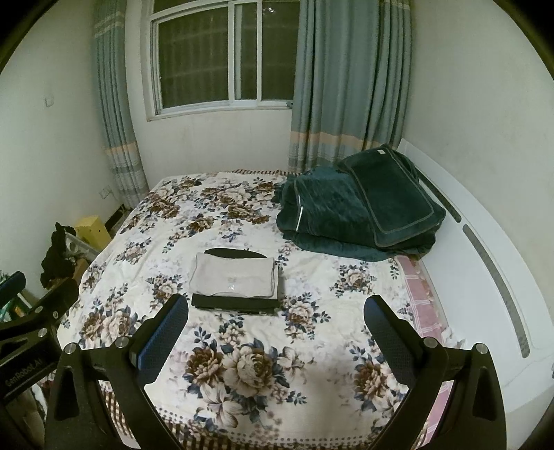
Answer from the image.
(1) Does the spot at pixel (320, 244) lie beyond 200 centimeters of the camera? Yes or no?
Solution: no
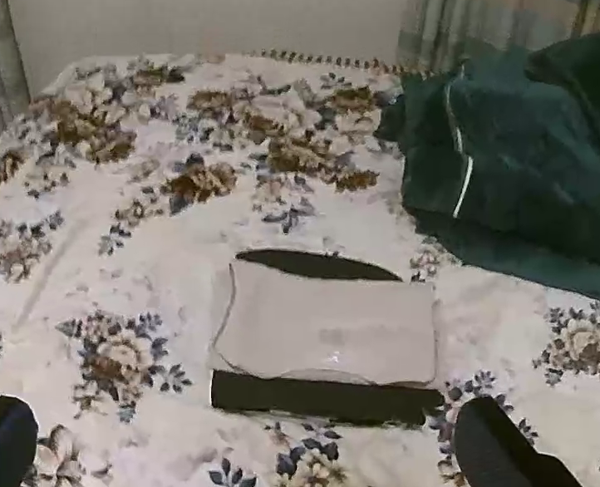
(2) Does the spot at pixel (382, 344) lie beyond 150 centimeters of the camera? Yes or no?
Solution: no
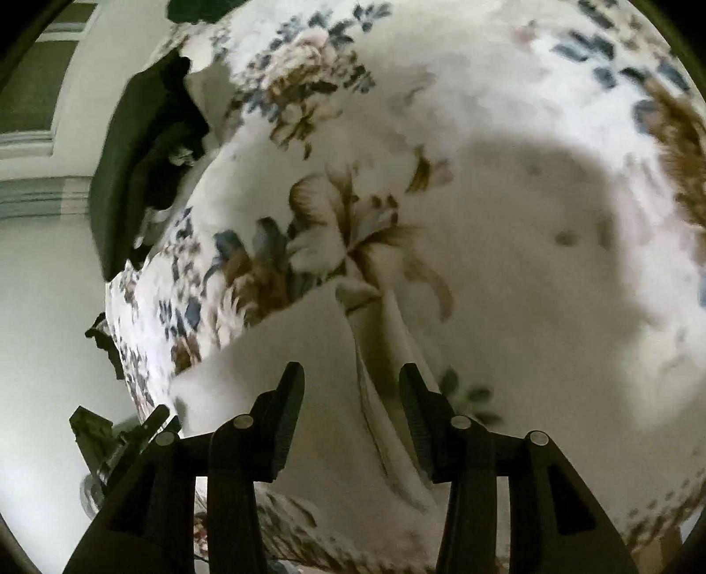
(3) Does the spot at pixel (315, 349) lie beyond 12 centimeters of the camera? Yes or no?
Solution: yes
